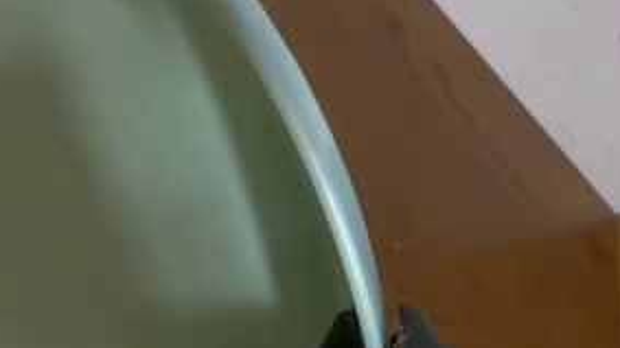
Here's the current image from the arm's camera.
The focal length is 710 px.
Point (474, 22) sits 68.8 cm from the camera.
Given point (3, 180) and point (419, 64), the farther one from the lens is point (419, 64).
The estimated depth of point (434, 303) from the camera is 54.1 cm.
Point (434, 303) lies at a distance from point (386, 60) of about 19.8 cm.
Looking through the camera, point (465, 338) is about 55.8 cm away.
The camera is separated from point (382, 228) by 51.9 cm.
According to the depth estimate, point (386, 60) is 58.3 cm from the camera.
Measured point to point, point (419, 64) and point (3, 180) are 52.2 cm apart.
